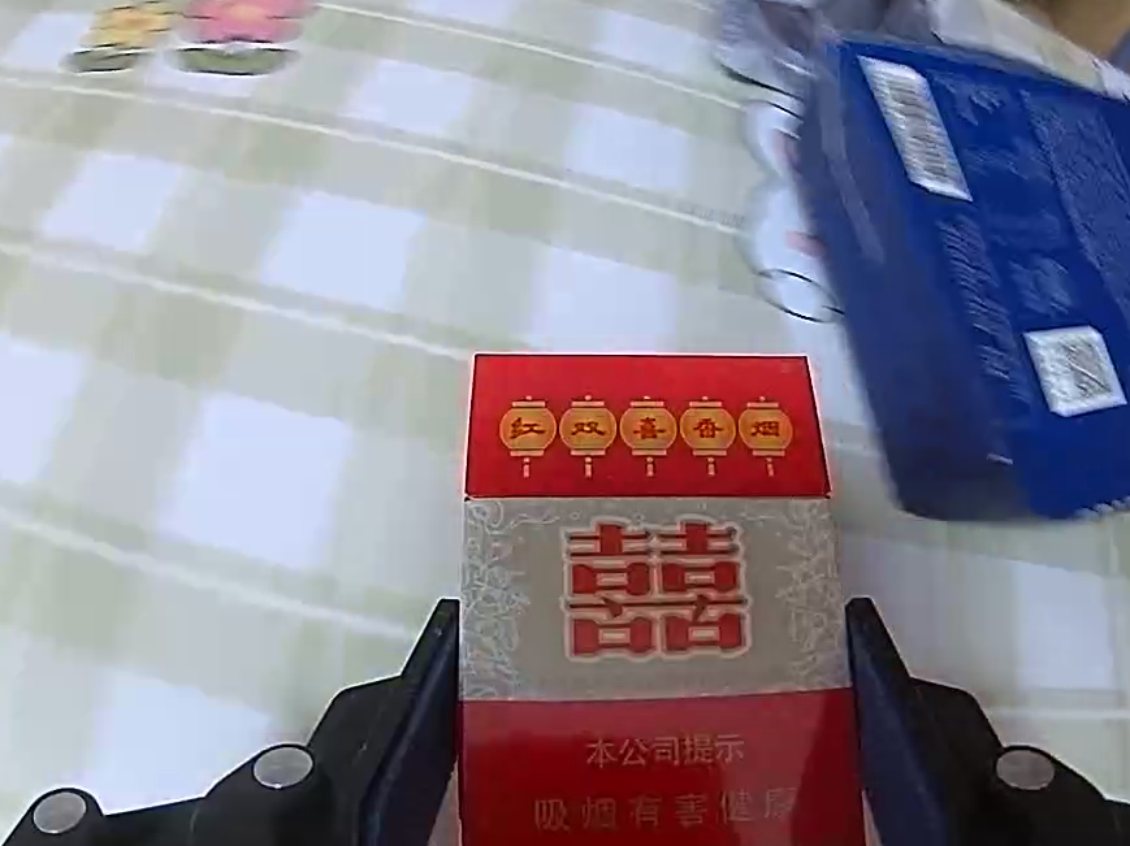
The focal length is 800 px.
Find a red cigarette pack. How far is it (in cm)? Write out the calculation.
Location: (650, 663)
Opposite edges: (462, 642), (843, 637)
Size in pixels = √((843 − 462)² + (642 − 637)²) = 381 px
True size ≈ 5.2 cm
Depth = focal length × true size / size in pixels = 800 × 5.2 / 381 = 10.9 cm
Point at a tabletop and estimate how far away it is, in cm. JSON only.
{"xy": [137, 273], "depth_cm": 16.0}
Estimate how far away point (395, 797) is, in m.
0.07
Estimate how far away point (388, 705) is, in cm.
8.6
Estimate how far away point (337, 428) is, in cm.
15.8
